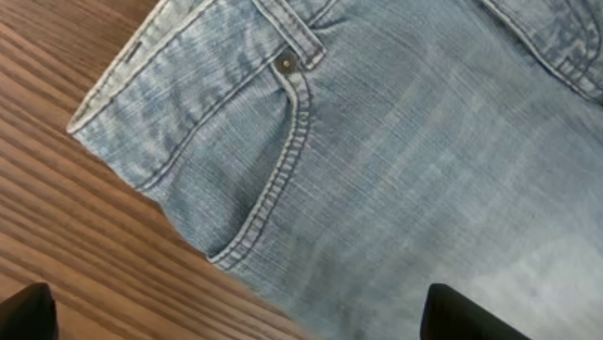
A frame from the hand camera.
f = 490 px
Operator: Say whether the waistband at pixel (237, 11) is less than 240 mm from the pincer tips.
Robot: Yes
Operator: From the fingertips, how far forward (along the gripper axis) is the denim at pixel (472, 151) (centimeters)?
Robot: 15.4
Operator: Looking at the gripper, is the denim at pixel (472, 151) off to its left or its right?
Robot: right
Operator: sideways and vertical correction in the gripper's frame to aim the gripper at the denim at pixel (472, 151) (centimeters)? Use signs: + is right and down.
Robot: (12.1, 4.6)
